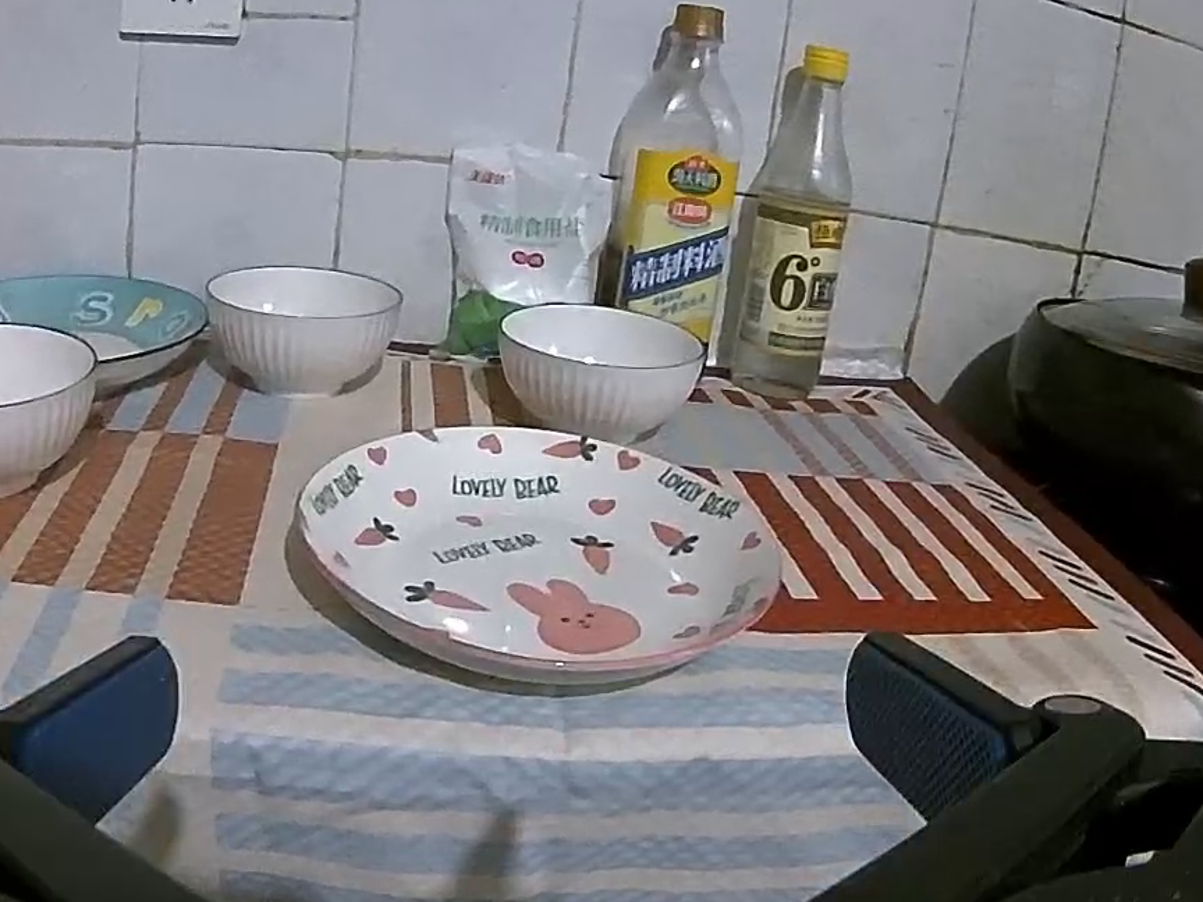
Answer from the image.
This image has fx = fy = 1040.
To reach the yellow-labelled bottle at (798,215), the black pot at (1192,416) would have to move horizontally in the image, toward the left.
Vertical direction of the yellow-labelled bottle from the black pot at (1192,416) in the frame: up
